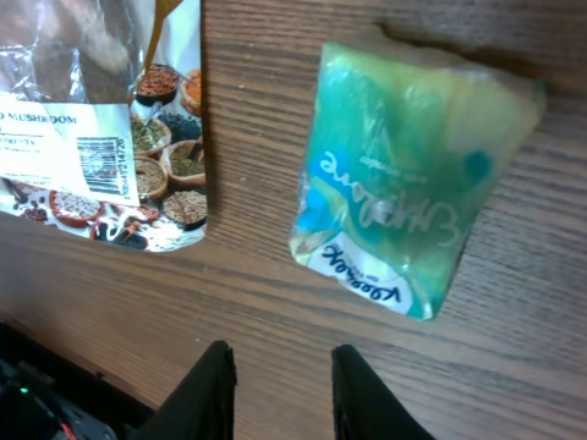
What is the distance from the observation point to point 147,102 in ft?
0.440

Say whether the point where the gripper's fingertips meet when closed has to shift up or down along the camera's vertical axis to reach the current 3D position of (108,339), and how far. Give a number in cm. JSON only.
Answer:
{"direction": "down", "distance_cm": 5.7}

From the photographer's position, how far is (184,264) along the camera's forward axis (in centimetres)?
21.0

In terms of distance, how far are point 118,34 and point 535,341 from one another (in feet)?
0.565

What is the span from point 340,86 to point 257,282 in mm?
118

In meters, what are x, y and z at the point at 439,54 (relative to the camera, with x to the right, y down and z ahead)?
(0.037, -0.042, 0.101)

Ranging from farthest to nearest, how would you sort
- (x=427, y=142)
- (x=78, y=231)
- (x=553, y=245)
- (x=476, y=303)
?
(x=78, y=231), (x=476, y=303), (x=553, y=245), (x=427, y=142)

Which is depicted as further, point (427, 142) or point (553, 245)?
point (553, 245)

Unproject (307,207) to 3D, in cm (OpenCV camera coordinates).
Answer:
(0.4, -0.4, 12.1)

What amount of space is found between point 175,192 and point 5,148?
5.7 cm

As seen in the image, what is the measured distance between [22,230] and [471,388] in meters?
0.297

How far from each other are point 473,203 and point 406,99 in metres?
0.030

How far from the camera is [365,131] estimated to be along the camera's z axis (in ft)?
0.310

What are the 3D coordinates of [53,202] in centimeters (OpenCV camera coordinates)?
(-9.4, -0.7, 15.4)

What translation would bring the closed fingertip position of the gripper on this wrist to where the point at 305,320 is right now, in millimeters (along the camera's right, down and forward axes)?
(6, 13, 92)

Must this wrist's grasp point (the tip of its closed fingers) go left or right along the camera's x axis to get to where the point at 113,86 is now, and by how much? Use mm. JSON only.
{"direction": "left", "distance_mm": 59}

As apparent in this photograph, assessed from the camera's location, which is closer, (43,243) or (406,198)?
(406,198)

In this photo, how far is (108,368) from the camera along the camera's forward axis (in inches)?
13.09

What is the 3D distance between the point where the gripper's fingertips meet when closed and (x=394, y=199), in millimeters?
47

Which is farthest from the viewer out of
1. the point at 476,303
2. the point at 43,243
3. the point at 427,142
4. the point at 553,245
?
the point at 43,243

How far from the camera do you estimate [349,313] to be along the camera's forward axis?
0.172m

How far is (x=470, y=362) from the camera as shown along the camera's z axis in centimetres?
15.5

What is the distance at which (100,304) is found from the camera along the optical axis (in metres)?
0.280

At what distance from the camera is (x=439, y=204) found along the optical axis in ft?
0.315

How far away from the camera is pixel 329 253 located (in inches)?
4.86

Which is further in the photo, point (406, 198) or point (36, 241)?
point (36, 241)
